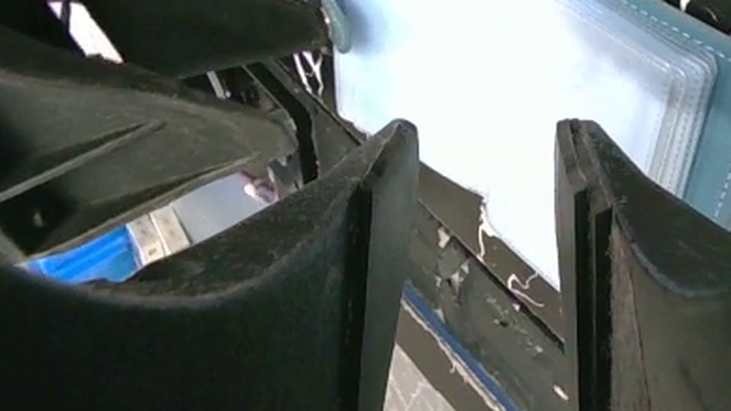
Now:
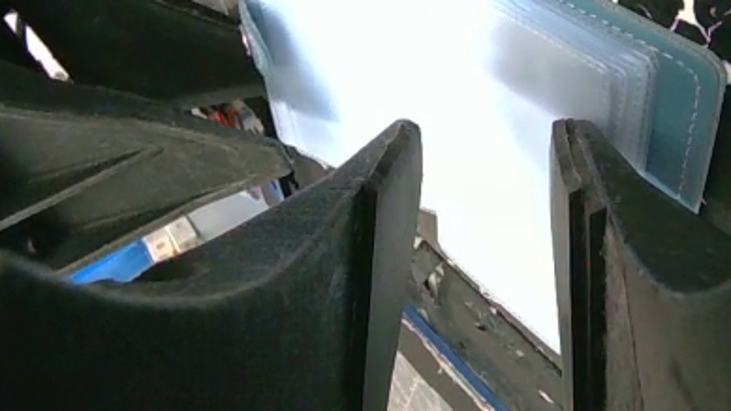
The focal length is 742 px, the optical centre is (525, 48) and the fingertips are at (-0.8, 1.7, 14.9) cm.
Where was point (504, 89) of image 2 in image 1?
[569, 83]
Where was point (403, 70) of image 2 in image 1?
[470, 63]
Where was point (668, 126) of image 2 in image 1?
[721, 119]
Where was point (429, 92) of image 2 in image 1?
[497, 83]
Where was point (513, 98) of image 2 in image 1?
[577, 92]
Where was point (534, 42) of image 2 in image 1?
[603, 42]
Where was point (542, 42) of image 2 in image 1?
[610, 42]
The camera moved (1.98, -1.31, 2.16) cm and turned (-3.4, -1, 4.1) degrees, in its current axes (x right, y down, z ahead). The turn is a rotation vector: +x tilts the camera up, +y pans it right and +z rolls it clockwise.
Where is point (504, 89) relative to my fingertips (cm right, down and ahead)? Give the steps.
Same point in image 1: (569, 83)
Lens distortion: small
Without the rotation = (569, 83) rotated by (3.4, 1, -4.1) degrees = (583, 35)
Parallax in x = 583 - 504 = 79 px
Pixels from centre = 583 - 525 = 58 px
Depth = (focal length × move right - pixels from centre × move ahead) / parallax = (742 × 1.98 - 58 × 2.16) / 79 = (1469.16 - 125.28) / 79 = 1343.88 / 79 = 17.0 cm
Right of the camera = (x - centre x) × depth / focal length = (504 - 525) × 17.0 / 742 = -0.5 cm
Down from the camera = (y - centre y) × depth / focal length = (89 - 48) × 17.0 / 742 = 0.9 cm
Offset = (right, down, depth) - fingertips = (-0.5, 0.9, 17.0) - (-0.8, 1.7, 14.9) = (0.3, -0.8, 2.1) cm
If I closed now, would that point be between the fingertips? no
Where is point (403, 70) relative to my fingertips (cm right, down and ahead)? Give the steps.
Same point in image 1: (470, 63)
Lens distortion: small
Without the rotation = (470, 63) rotated by (3.4, 1, -4.1) degrees = (483, 22)
Parallax in x = 483 - 403 = 80 px
Pixels from centre = 483 - 525 = -42 px
Depth = (focal length × move right - pixels from centre × move ahead) / parallax = (742 × 1.98 - (-42) × 2.16) / 80 = (1469.16 - (-90.72)) / 80 = 1559.88 / 80 = 19.5 cm
Right of the camera = (x - centre x) × depth / focal length = (403 - 525) × 19.5 / 742 = -3.2 cm
Down from the camera = (y - centre y) × depth / focal length = (70 - 48) × 19.5 / 742 = 0.6 cm
Offset = (right, down, depth) - fingertips = (-3.2, 0.6, 19.5) - (-0.8, 1.7, 14.9) = (-2.4, -1.1, 4.6) cm
If I closed now, would that point be between the fingertips? no
